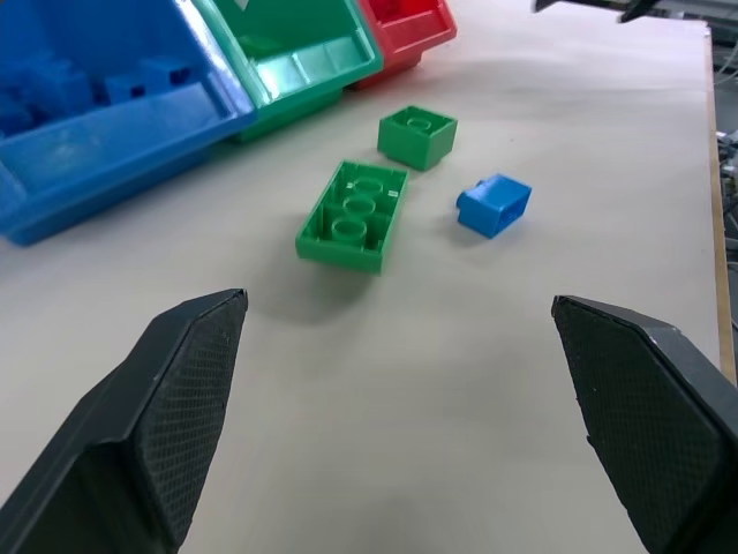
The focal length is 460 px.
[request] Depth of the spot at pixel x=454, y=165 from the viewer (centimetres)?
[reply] 25.6cm.
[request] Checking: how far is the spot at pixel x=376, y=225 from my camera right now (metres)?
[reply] 0.174m.
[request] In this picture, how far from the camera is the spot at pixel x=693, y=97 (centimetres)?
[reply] 38.3cm.
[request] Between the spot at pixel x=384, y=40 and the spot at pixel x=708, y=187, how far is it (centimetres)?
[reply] 22.0cm.
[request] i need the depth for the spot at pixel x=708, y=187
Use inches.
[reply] 10.4in.
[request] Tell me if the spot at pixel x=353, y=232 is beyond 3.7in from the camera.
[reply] Yes.
